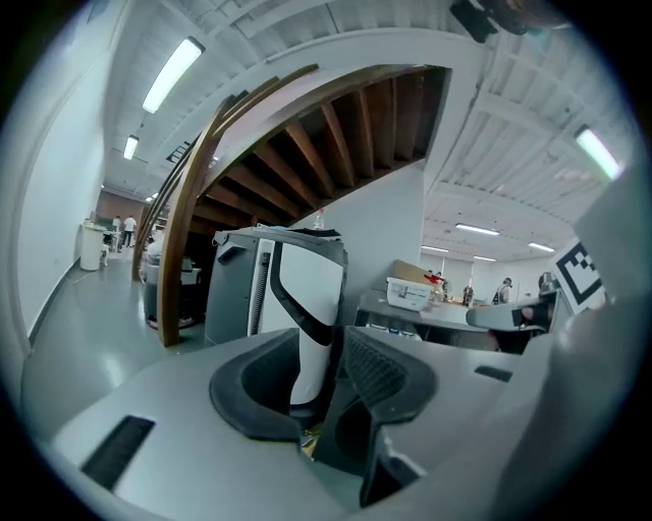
(1) At what distance from the camera does pixel column 432, row 266 appear?
Solution: roughly 4.42 m
(2) Camera distance of pixel column 311, row 226?
Solution: roughly 1.98 m
(3) Find out if pixel column 302, row 337 is farther than 0.4 m from the camera
Answer yes or no.
Solution: yes
(4) Out of pixel column 467, row 265 and pixel column 349, row 251, which one is the farther away?
Solution: pixel column 467, row 265
